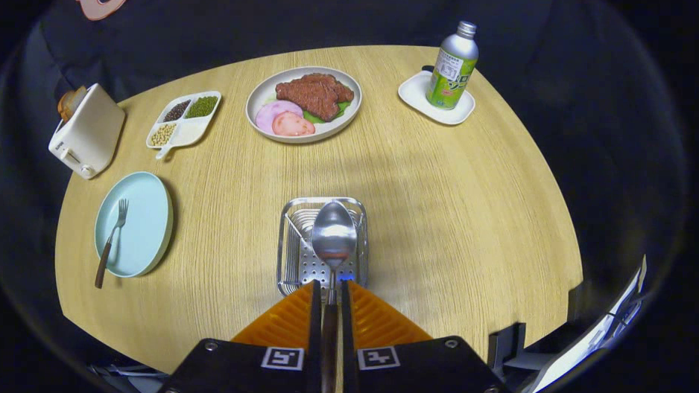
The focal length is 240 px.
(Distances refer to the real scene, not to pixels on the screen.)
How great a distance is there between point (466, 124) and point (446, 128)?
0.160ft

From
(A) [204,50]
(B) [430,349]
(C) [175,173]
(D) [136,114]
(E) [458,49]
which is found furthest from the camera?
(A) [204,50]

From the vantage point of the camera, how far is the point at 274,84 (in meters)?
0.419

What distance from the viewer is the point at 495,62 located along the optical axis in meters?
0.604

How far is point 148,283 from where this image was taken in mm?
259

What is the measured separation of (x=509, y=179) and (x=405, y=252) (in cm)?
23.1

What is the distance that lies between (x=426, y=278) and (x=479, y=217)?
126 millimetres

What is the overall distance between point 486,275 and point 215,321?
366 millimetres

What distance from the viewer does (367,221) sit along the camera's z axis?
316 mm

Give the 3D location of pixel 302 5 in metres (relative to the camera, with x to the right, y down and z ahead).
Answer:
(-0.107, -0.552, 0.421)

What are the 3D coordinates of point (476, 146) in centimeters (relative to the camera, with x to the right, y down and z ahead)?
(22.1, -9.6, 37.3)

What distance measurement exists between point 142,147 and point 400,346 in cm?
59.7

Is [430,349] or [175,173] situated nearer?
[430,349]

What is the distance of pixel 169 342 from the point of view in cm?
21.7

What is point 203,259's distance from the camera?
0.930ft

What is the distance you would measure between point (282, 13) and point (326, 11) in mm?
115

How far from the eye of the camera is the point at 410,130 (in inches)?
15.24

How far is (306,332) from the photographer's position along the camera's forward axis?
8.6 centimetres

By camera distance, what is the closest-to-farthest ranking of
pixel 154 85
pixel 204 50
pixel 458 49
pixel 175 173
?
pixel 458 49, pixel 175 173, pixel 204 50, pixel 154 85

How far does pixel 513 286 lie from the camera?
267 mm

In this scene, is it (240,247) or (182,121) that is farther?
(182,121)

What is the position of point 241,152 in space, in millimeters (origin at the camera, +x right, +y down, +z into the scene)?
(-175, -82, 365)

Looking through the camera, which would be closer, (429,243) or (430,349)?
(430,349)
